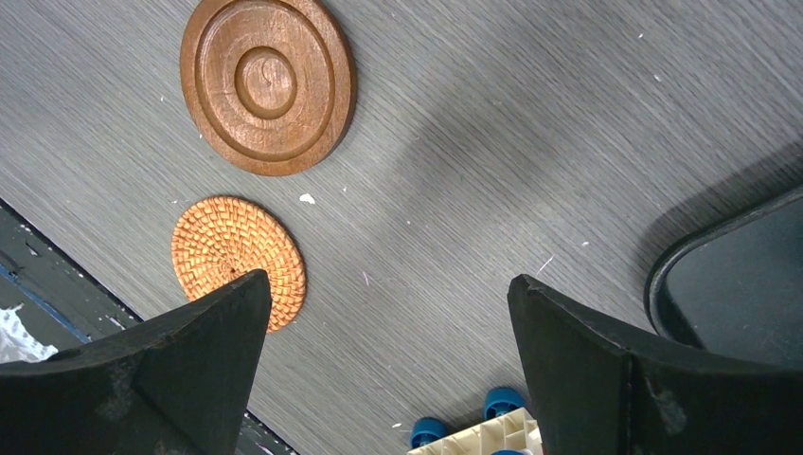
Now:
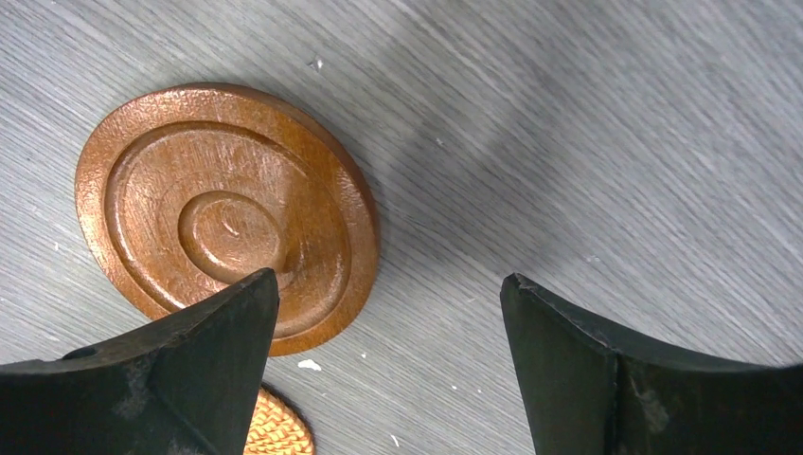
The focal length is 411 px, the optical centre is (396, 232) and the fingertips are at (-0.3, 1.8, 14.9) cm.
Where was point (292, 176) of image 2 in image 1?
[307, 40]
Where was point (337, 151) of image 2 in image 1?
[337, 29]
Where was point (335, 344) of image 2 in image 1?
[324, 177]
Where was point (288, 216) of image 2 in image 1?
[300, 66]
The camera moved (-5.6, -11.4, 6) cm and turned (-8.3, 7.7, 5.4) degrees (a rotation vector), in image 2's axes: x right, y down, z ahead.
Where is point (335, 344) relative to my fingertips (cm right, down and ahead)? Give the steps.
Match in image 1: (324, 177)
Lens distortion: small
Corrected for the turn = (324, 177) rotated by (8.3, -7.7, -5.4) degrees = (254, 122)
Parallax in y = 122 - 344 = -222 px
Pixels from centre = 122 - 232 = -110 px
Depth = (focal length · move down - pixels from centre · move ahead) / parallax = (411 · (-11.4) - (-110) · 6) / (-222) = (-4685.4 - (-660)) / (-222) = -4025.4 / (-222) = 18.1 cm
Right of the camera = (x - centre x) · depth / focal length = (335 - 396) · 18.1 / 411 = -2.7 cm
Down from the camera = (y - centre y) · depth / focal length = (344 - 232) · 18.1 / 411 = 4.9 cm
From the fingertips = (right, down, depth) - fingertips = (-2.7, 4.9, 18.1) - (-0.3, 1.8, 14.9) = (-2.4, 3.1, 3.2) cm
Between the fingers? no
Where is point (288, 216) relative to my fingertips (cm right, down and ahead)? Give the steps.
Match in image 1: (300, 66)
Lens distortion: small
Corrected for the turn = (300, 66) rotated by (8.3, -7.7, -5.4) degrees = (209, -4)
Parallax in y = -4 - 216 = -220 px
Pixels from centre = -4 - 232 = -236 px
Depth = (focal length · move down - pixels from centre · move ahead) / parallax = (411 · (-11.4) - (-236) · 6) / (-220) = (-4685.4 - (-1416)) / (-220) = -3269.4 / (-220) = 14.9 cm
Right of the camera = (x - centre x) · depth / focal length = (288 - 396) · 14.9 / 411 = -3.9 cm
Down from the camera = (y - centre y) · depth / focal length = (216 - 232) · 14.9 / 411 = -0.6 cm
From the fingertips = (right, down, depth) - fingertips = (-3.9, -0.6, 14.9) - (-0.3, 1.8, 14.9) = (-3.6, -2.4, 0.0) cm
Between the fingers? no
